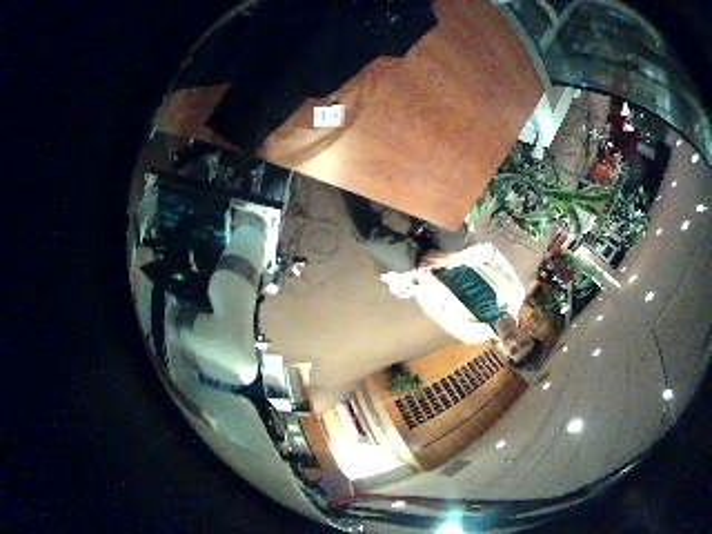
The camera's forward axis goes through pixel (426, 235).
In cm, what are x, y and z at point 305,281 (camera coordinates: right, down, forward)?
(-103.6, 39.7, 120.2)

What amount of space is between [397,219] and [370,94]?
1111 mm

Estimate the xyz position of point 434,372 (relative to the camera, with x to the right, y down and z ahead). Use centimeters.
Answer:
(21.1, 376.2, 374.6)

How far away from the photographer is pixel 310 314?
1418 mm

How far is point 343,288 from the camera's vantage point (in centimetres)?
145.7

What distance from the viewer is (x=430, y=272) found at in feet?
2.733

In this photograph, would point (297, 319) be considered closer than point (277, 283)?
No

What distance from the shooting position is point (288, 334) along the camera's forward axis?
4.581 feet

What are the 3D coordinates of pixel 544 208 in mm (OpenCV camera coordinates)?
(595, -138, 738)

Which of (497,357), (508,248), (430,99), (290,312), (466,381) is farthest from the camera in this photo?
(497,357)

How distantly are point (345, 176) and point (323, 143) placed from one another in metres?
0.075

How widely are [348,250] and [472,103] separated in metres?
1.275

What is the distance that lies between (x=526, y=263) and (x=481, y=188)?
4.185m

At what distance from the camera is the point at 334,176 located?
11.06 inches

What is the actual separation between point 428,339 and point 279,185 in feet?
13.008

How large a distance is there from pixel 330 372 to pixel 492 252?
148.42 inches

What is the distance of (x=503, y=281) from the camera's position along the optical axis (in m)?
0.844

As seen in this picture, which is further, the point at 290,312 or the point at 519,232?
the point at 519,232

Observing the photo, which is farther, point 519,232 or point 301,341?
point 519,232

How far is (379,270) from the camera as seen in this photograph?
155.8cm

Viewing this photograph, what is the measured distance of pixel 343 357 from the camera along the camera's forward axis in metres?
2.229

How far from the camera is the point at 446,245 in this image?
790 millimetres

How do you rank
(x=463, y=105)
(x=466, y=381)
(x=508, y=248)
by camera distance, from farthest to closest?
(x=466, y=381) > (x=508, y=248) > (x=463, y=105)
